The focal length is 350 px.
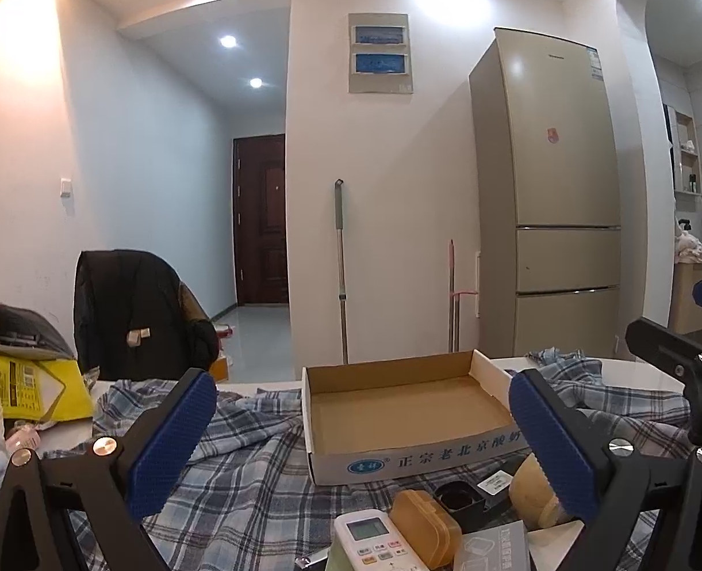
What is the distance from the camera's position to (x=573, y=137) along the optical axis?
109.0 centimetres

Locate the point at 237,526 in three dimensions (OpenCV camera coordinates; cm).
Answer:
(-8.6, 18.0, 20.9)

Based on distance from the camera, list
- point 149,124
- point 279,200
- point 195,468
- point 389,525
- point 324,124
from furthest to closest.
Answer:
point 279,200
point 149,124
point 324,124
point 195,468
point 389,525

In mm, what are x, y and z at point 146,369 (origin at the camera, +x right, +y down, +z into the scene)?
(-814, 341, 1216)

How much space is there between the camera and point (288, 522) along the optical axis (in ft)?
0.752

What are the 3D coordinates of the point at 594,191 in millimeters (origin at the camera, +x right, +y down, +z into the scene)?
(962, -362, 1119)

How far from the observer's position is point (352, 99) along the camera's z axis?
157.6 centimetres

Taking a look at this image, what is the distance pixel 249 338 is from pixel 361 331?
1.779 metres

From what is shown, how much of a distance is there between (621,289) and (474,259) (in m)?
0.824

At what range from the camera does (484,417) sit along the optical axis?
1.215 ft

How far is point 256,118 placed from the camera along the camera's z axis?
13.452 ft

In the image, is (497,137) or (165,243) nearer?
(497,137)

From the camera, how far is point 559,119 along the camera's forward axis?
1.084m

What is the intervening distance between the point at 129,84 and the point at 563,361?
2.818m

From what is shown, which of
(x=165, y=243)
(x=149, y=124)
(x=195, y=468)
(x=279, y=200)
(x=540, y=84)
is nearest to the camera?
(x=195, y=468)

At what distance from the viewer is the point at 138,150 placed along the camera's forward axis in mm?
2133

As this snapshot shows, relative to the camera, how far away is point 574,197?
1.130 meters

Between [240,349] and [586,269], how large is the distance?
2.602m

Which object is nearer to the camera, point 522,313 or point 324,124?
point 522,313

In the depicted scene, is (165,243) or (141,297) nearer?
(141,297)

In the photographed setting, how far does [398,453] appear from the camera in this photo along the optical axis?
0.276 m

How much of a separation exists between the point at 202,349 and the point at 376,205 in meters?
1.023

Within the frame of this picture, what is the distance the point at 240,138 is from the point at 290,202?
3.137m
